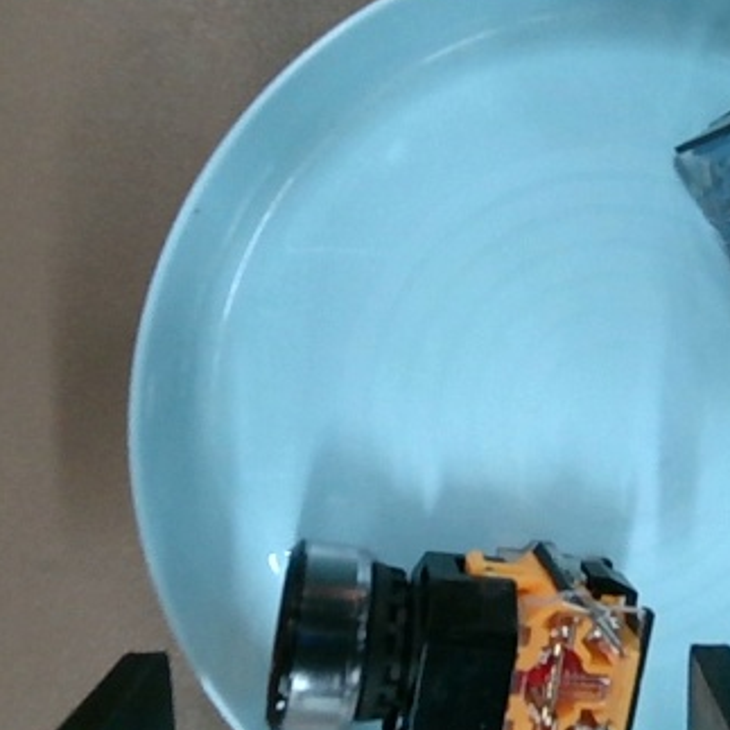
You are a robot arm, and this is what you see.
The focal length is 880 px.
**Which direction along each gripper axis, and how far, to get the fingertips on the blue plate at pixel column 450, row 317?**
Right by 0.2 cm, up by 6.5 cm and forward by 2.0 cm.

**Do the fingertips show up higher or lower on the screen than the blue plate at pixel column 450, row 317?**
Lower.

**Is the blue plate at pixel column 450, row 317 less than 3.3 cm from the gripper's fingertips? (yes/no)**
No.

